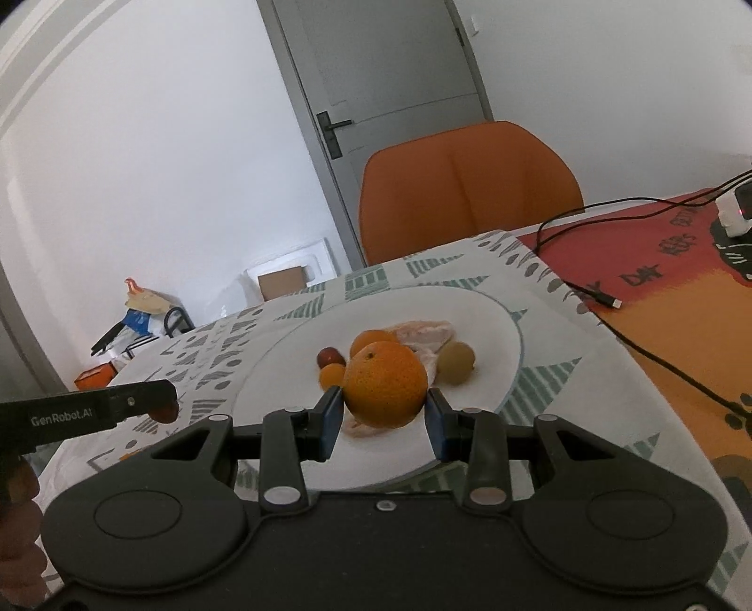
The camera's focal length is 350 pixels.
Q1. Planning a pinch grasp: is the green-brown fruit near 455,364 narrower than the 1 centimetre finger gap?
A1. no

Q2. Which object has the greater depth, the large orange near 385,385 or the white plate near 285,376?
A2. Farther: the white plate

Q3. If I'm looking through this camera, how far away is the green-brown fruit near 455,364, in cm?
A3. Its depth is about 22.9 centimetres.

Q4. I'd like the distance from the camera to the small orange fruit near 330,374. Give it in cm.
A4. Close to 26.1 centimetres.

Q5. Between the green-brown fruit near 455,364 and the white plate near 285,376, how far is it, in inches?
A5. Around 5.5 inches.

